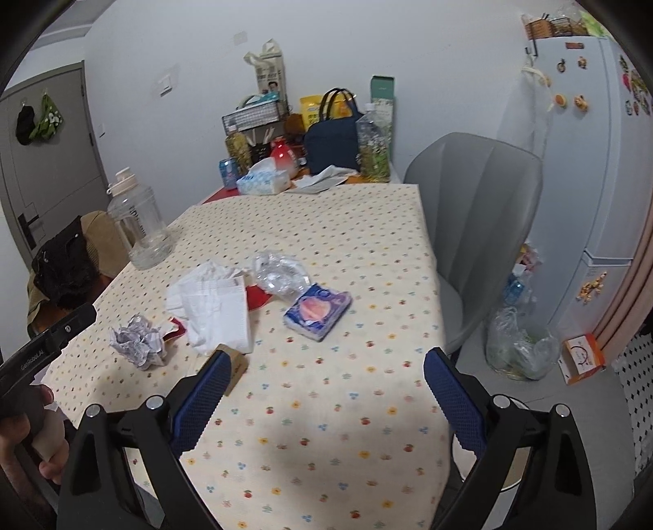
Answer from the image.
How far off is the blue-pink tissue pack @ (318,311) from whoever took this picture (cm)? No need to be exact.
29 centimeters
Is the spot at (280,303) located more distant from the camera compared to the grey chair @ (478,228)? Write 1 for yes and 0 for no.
0
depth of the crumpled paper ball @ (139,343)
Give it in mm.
237 millimeters
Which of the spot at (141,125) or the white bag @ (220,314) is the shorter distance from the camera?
the white bag @ (220,314)
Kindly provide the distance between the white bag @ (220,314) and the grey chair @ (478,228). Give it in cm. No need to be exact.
66 centimeters
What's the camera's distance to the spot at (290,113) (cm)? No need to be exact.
91 centimeters
